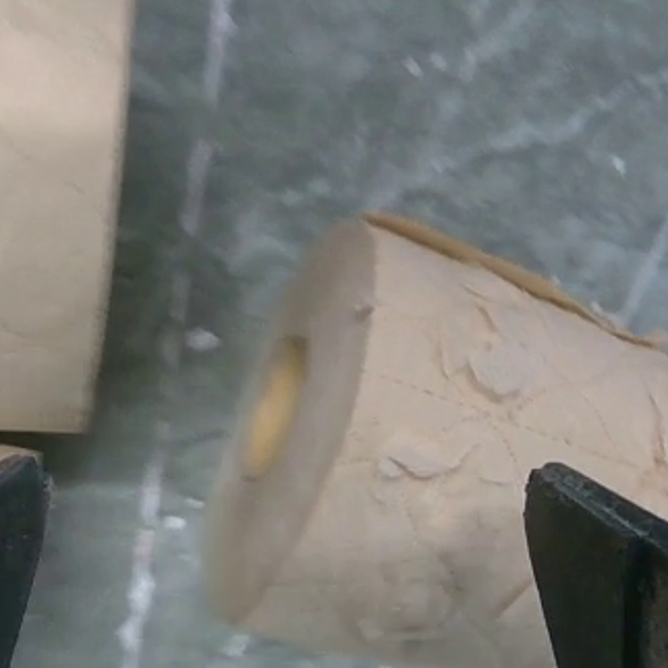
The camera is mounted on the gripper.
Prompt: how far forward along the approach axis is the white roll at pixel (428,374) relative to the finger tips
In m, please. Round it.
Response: Roughly 0.03 m.

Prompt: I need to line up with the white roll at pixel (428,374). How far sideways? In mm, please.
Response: Right: 27 mm.

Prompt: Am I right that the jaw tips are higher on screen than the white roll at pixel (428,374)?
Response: No.

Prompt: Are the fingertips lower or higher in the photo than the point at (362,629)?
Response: Higher.

